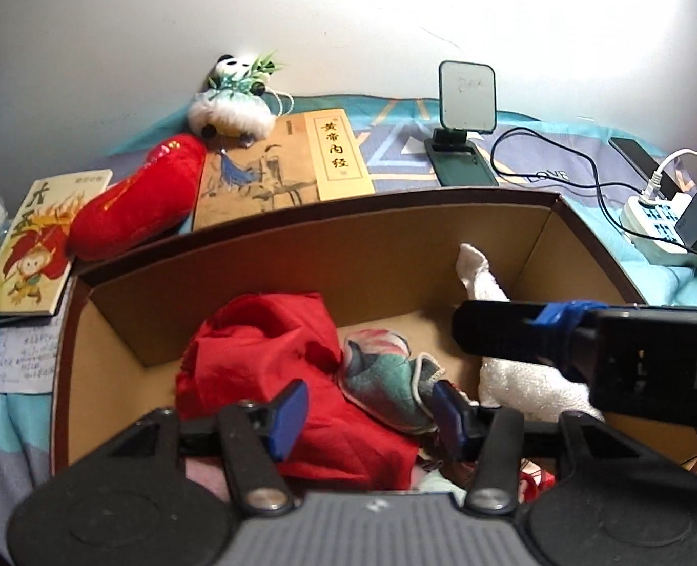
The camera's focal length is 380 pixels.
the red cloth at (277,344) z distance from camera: 175 millimeters
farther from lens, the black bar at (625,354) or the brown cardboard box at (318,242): the brown cardboard box
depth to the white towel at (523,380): 215 millimeters
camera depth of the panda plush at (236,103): 382 millimeters
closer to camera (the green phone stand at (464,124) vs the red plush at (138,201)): the red plush
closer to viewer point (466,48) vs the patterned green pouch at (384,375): the patterned green pouch at (384,375)
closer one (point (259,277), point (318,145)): point (259,277)
